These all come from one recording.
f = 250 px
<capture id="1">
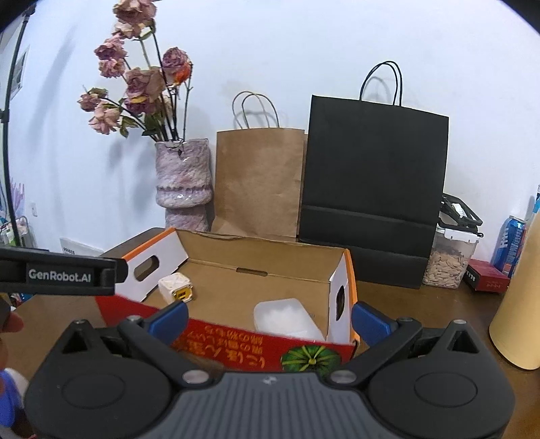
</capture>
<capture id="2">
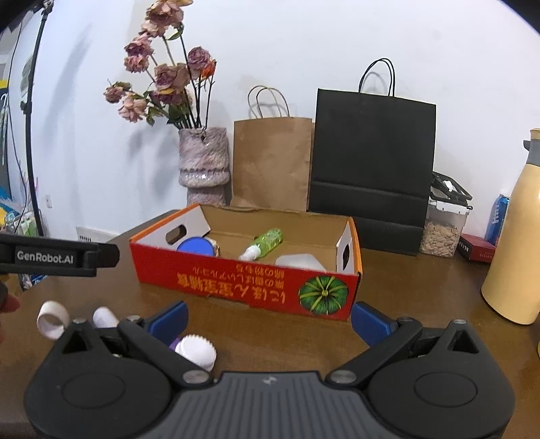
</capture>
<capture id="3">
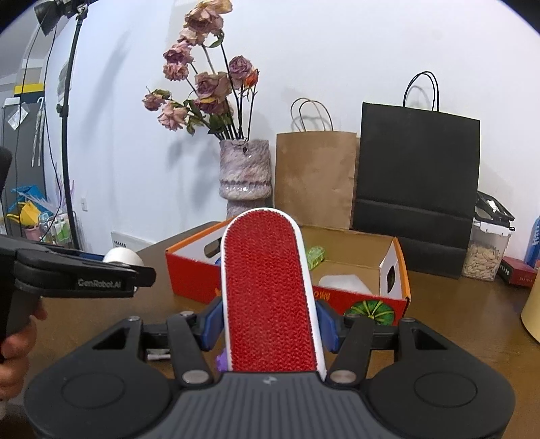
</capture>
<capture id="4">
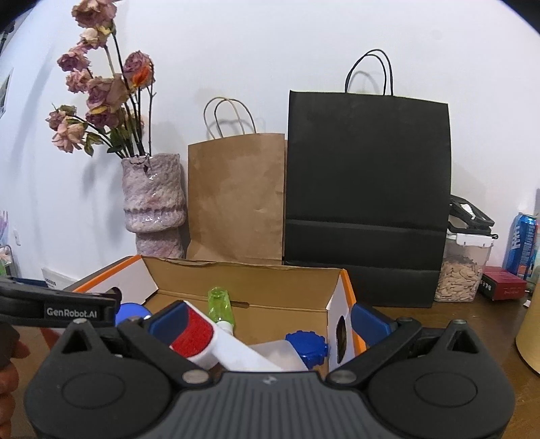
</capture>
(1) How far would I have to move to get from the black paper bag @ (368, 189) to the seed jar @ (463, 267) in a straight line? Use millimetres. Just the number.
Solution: 212
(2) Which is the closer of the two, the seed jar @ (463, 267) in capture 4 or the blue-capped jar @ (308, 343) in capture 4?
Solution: blue-capped jar
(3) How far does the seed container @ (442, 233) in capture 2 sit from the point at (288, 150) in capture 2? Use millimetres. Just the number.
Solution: 390
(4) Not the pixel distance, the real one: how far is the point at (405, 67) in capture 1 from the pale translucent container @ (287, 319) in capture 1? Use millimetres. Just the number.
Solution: 537
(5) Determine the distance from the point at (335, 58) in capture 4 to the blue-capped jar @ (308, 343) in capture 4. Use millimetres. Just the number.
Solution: 483
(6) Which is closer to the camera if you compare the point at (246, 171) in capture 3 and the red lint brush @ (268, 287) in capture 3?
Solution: red lint brush @ (268, 287) in capture 3
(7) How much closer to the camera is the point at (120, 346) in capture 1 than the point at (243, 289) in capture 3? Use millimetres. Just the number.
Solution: 55
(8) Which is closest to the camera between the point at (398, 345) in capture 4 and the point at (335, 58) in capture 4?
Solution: point at (398, 345) in capture 4
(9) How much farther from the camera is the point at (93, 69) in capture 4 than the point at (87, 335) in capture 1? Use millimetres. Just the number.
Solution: 428
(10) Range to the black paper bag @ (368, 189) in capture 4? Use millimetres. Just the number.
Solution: 332
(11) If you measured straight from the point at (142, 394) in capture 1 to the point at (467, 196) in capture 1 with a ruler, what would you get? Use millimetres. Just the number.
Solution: 627
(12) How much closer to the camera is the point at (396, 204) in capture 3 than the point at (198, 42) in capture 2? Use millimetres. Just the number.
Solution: 96
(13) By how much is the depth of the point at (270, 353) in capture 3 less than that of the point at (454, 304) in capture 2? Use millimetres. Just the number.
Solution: 208
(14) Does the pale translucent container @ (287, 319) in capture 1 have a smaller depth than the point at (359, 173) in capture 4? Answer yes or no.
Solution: Yes
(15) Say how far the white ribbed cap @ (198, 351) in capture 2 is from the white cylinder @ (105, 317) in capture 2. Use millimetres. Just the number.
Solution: 125
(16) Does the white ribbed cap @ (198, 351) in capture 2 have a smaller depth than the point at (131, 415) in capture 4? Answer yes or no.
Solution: No
